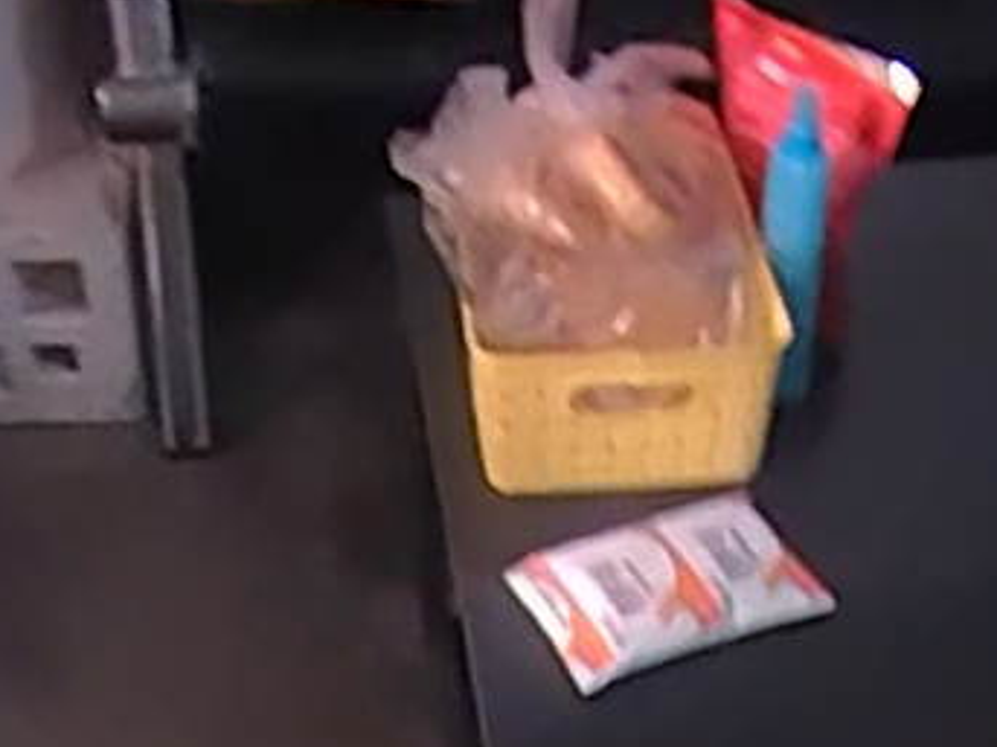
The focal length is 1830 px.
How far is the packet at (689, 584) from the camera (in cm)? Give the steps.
Endpoints: (503, 574), (836, 607)
Actual size ≈ 18.9 cm
Size in the image = √((836 − 503)² + (607 − 574)²) = 335 px
Depth = focal length × actual size ÷ size in the image = 1830 × 18.9 ÷ 335 = 103.2 cm
